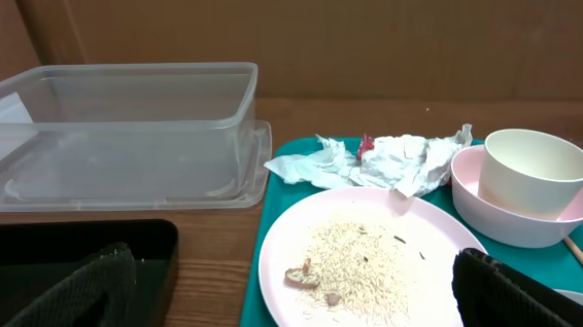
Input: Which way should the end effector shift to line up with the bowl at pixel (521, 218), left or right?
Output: Right, judging by the image.
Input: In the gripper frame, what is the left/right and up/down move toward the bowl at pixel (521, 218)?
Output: To center the bowl at pixel (521, 218) on the tool axis, the gripper moves 18 centimeters to the right and 10 centimeters down.
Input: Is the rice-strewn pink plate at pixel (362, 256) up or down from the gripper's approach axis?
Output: Move down.
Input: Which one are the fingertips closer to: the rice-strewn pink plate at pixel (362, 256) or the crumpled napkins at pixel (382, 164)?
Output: Closest is the rice-strewn pink plate.
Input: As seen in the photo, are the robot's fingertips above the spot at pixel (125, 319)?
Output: Yes.
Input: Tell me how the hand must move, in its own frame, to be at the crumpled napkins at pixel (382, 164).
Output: Go 9 centimeters to the right, 11 centimeters down and 25 centimeters forward.
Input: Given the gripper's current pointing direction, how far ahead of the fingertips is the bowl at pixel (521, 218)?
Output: 14 centimeters or so.
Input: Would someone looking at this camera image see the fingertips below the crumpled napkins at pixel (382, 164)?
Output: Yes.
